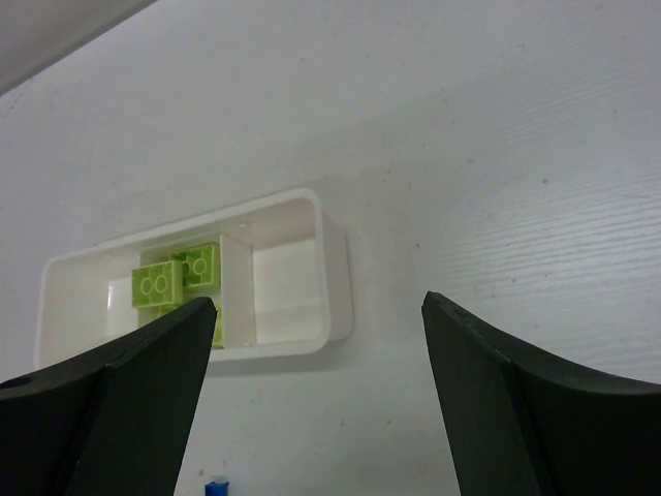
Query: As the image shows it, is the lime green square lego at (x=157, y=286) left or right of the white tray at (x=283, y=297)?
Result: left
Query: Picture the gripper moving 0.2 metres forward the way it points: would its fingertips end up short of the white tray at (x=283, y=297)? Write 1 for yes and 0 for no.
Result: 0
